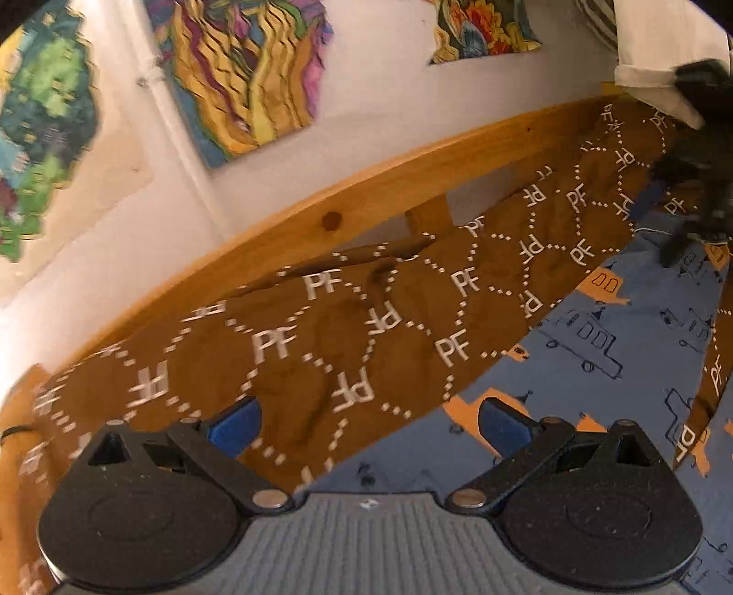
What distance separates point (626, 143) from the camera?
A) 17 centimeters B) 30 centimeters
B
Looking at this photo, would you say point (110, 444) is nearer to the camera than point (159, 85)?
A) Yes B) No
A
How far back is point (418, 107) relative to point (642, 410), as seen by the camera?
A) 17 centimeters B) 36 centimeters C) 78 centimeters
A
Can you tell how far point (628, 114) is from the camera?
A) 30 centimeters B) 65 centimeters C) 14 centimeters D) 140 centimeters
A
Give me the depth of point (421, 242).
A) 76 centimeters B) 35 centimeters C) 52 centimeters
B
